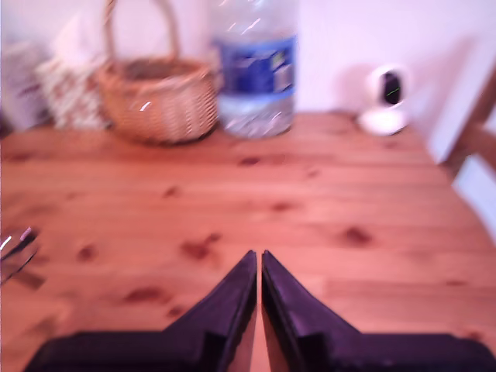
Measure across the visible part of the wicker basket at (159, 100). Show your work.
Actual size: about 20.6 cm
Edge pixels: (98, 71), (210, 71)
Size in pixels = 210 - 98 = 112 px
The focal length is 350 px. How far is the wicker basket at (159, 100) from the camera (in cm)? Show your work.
Depth = focal length * actual size / size in pixels = 350 * 20.6 / 112 = 64.4 cm
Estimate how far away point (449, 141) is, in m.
0.794
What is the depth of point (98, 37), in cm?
71.0
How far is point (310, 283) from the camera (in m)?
0.381
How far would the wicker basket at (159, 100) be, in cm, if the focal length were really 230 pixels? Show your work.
Depth = focal length * actual size / size in pixels = 230 * 20.6 / 112 = 42.3 cm
